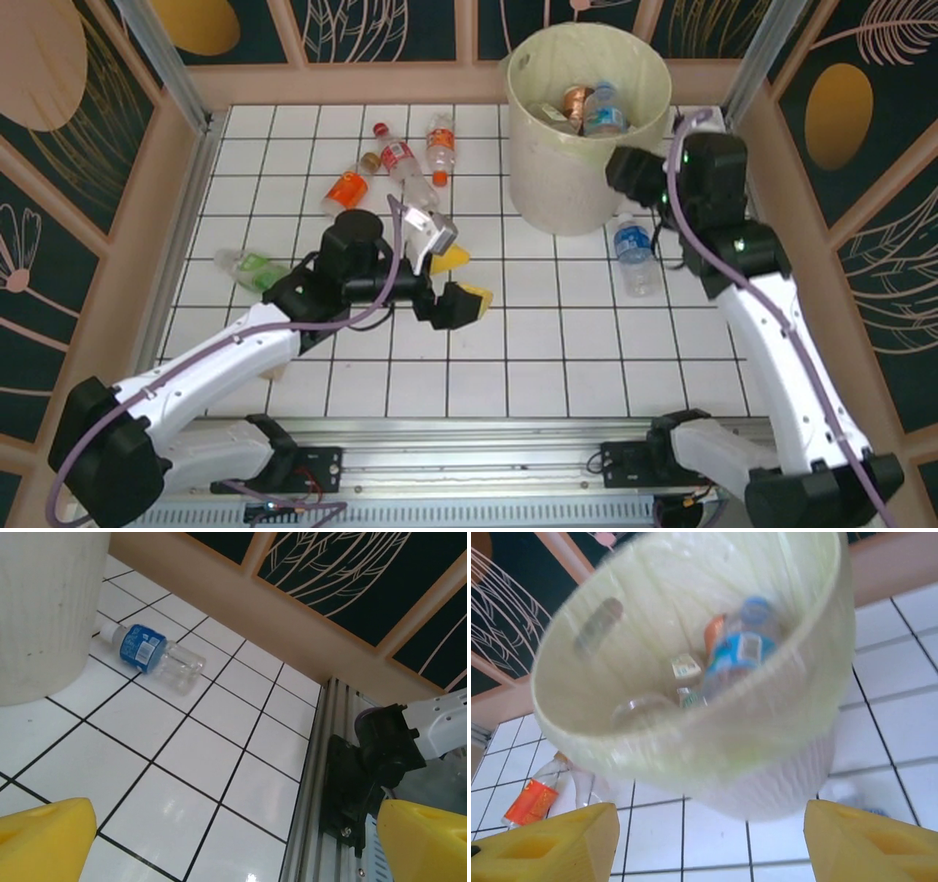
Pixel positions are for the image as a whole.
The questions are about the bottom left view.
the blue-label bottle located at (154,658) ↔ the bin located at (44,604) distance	17 cm
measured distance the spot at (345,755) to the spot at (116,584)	55 cm
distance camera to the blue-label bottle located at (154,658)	42 cm
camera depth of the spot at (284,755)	46 cm
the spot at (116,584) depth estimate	59 cm
